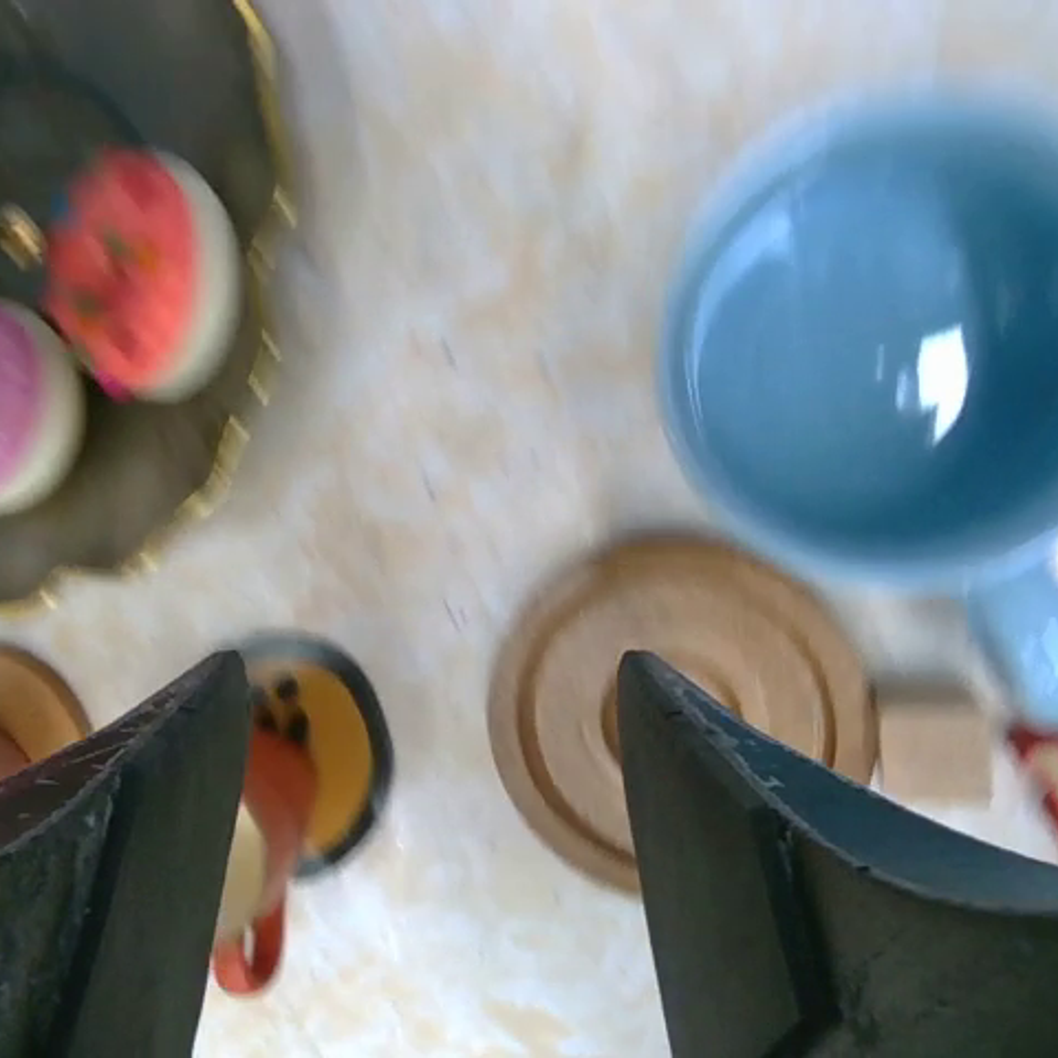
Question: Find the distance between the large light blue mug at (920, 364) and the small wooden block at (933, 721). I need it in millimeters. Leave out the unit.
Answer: 91

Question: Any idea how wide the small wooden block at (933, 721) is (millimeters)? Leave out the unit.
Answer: 27

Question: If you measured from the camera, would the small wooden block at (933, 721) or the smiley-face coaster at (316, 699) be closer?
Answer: small wooden block

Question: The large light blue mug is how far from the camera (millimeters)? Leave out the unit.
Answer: 246

